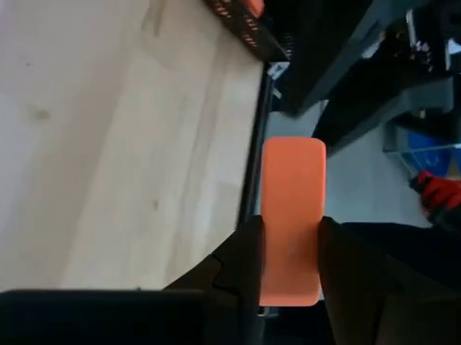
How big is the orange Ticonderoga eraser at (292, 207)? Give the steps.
Actual size ≈ 5.4 cm
Endpoints: (292, 305), (293, 137)
Apparent size = √((293 - 292)² + (305 - 137)²) = 168 px
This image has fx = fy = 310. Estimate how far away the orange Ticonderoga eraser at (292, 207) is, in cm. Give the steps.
Distance = focal length × actual size / apparent size = 310 × 5.4 / 168 = 10.0 cm
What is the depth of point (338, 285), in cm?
8.1
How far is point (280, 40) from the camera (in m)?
0.434
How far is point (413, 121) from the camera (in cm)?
21.3
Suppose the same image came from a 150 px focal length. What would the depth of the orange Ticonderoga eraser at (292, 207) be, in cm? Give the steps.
Distance = focal length × actual size / apparent size = 150 × 5.4 / 168 = 4.8 cm
